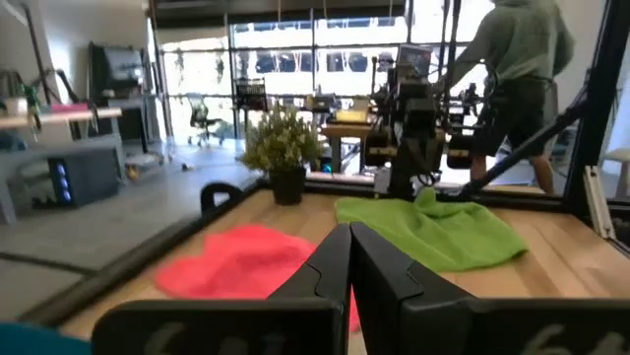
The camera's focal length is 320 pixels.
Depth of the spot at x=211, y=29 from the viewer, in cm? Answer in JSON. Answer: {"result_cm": 459.1}
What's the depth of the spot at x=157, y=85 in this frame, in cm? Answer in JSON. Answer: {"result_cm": 471.0}
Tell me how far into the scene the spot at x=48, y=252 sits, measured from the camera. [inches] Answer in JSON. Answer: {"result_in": 87.2}
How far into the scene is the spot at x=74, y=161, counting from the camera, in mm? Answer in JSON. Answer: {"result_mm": 2963}
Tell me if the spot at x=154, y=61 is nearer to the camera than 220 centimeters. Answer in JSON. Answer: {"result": false}
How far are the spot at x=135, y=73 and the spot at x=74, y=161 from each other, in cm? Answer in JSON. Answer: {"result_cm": 190.6}
